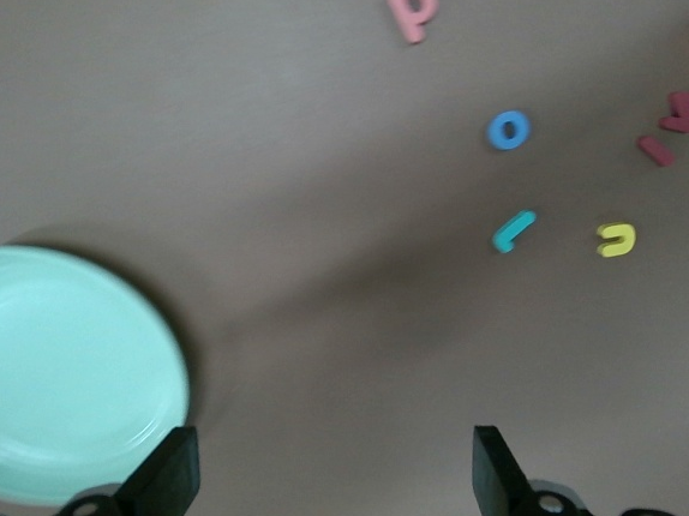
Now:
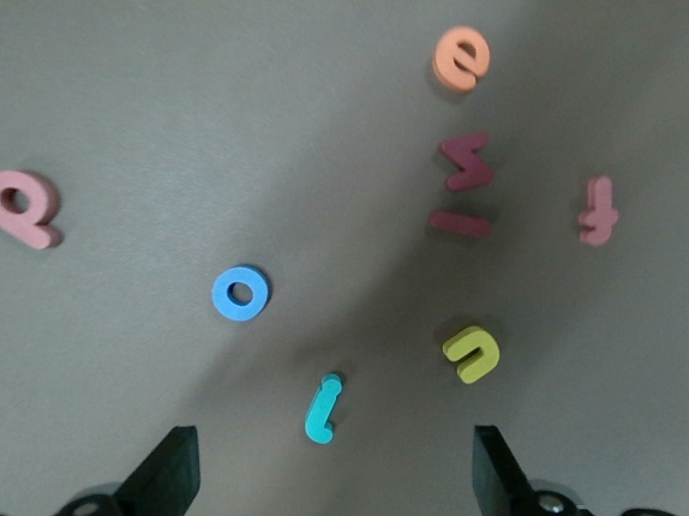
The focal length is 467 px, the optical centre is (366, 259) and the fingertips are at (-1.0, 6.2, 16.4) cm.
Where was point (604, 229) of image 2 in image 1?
out of view
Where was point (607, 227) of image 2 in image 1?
out of view
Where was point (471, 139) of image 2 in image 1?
out of view
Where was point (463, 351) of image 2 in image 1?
[613, 233]
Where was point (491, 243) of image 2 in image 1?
[665, 173]
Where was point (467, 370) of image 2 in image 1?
[608, 247]
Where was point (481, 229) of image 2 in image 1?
[669, 160]
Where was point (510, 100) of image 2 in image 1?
out of view
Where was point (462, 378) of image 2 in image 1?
[602, 252]
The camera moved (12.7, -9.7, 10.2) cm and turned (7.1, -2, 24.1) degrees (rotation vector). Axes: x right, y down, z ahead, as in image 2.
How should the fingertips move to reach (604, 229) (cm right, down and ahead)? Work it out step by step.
In image 1: out of view, so can't triangulate
Depth ≈ 23.0 cm
Right of the camera = (x - centre x) * depth / focal length = (604 - 366) * 23.0 / 467 = 11.7 cm
Down from the camera = (y - centre y) * depth / focal length = (229 - 259) * 23.0 / 467 = -1.5 cm
Offset = (right, down, depth) - fingertips = (11.7, -1.5, 23.0) - (-1.0, 6.2, 16.4) = (12.7, -7.7, 6.6) cm
Is that point where the fingertips would close? no
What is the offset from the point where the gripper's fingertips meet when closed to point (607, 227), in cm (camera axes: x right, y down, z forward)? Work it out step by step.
In image 1: out of view, so can't triangulate
Depth ≈ 23.0 cm
Right of the camera = (x - centre x) * depth / focal length = (607 - 366) * 23.0 / 467 = 11.9 cm
Down from the camera = (y - centre y) * depth / focal length = (227 - 259) * 23.0 / 467 = -1.6 cm
Offset = (right, down, depth) - fingertips = (11.9, -1.6, 23.0) - (-1.0, 6.2, 16.4) = (12.9, -7.8, 6.6) cm
Is that point where the fingertips would close? no
